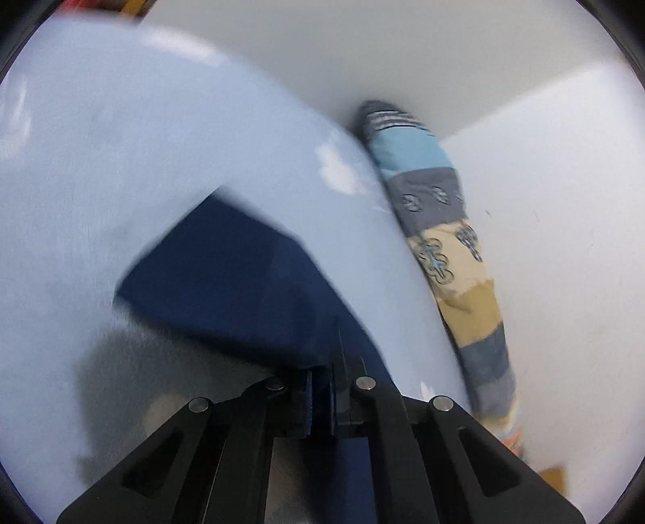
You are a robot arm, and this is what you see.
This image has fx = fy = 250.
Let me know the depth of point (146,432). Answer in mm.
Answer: 64 mm
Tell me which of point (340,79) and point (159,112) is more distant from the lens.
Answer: point (340,79)
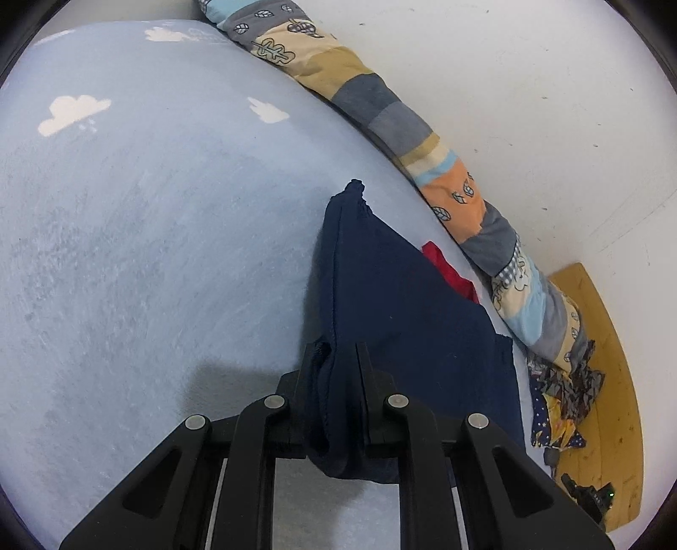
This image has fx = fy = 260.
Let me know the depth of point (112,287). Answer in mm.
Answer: 119 mm
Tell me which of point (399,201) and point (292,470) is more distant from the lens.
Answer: point (399,201)
